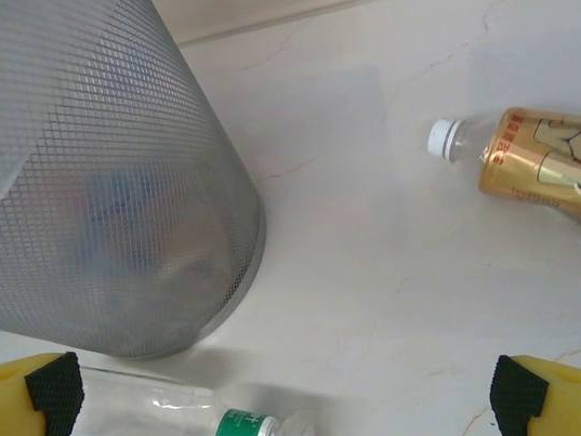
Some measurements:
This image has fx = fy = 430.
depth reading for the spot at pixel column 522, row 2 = 16.6 in
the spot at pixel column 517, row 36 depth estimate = 15.8 in
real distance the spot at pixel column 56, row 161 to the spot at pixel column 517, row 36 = 16.3 in
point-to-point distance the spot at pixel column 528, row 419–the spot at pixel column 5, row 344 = 18.8 in
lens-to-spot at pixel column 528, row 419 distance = 3.2 in
